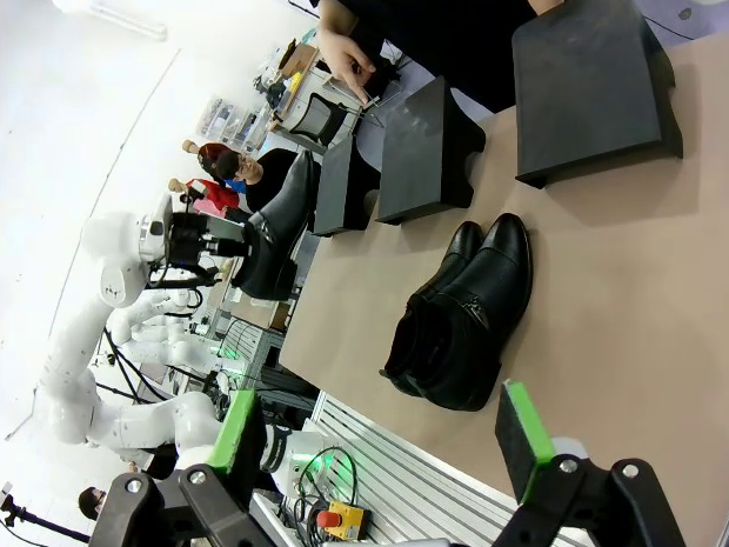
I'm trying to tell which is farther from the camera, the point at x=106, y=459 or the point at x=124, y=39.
point at x=124, y=39
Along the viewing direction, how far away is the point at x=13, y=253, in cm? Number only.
379
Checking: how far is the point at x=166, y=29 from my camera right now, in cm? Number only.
490
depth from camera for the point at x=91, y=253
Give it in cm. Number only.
64
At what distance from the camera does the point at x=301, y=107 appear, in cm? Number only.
456
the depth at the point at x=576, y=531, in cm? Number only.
43
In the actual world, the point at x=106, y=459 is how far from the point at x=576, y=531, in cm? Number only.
471
